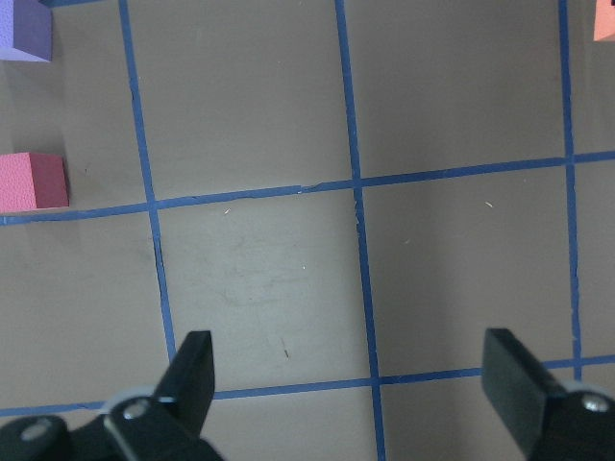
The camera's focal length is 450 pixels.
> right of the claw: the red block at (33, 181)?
No.
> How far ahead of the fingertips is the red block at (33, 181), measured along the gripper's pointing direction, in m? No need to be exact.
About 0.31 meters.
